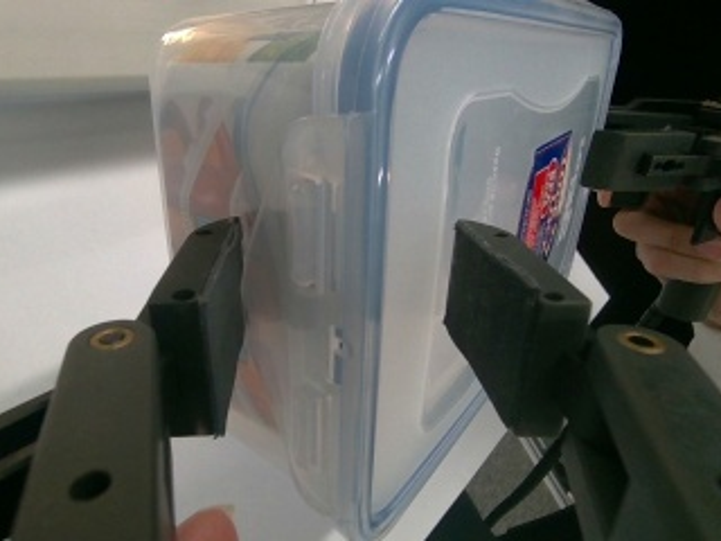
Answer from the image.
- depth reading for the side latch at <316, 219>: 0.10 m
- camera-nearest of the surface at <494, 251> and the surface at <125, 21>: the surface at <494, 251>
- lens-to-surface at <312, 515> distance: 0.23 m
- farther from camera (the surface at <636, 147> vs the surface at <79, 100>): the surface at <79, 100>
